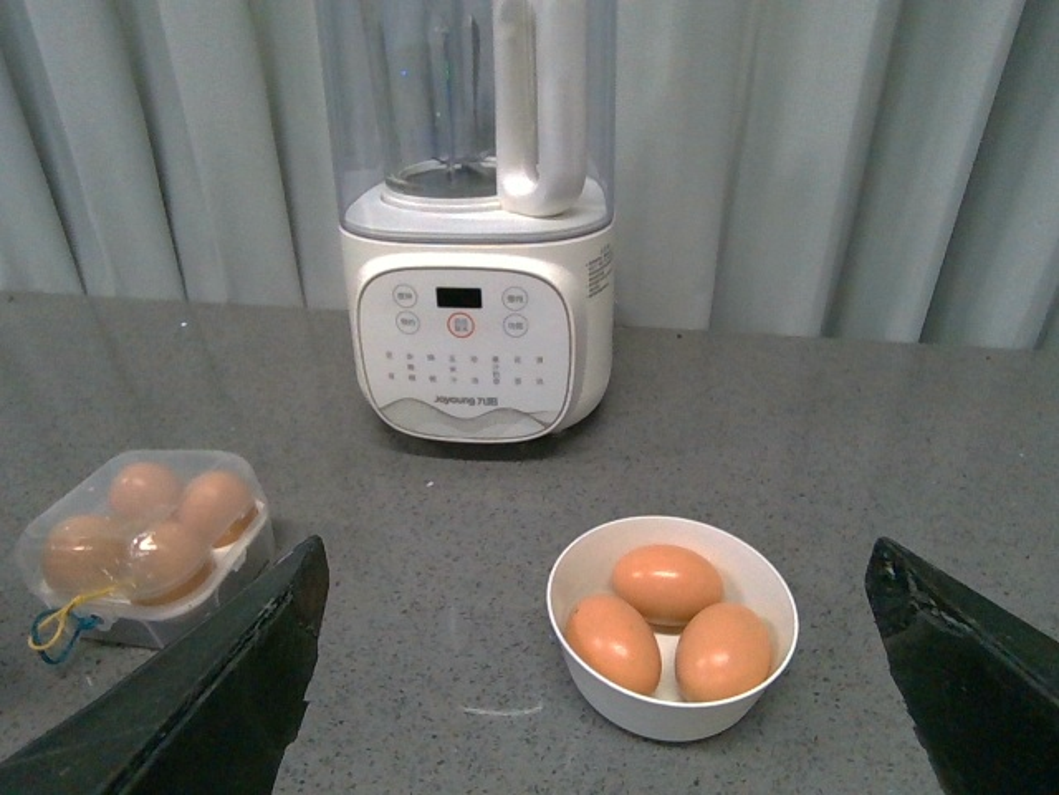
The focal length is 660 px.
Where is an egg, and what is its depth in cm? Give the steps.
Pixel: (604, 630)
Edges: (577, 604), (657, 683)
Apparent size = √((657 − 577)² + (683 − 604)²) = 112 px
Real size ≈ 5.3 cm
Distance from the camera = focal length × real size ÷ apparent size = 660 × 5.3 ÷ 112 = 31.2 cm
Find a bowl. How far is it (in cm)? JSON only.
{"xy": [659, 716], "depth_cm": 29.0}
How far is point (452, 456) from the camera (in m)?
0.516
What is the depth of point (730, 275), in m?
0.710
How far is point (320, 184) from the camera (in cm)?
70.9
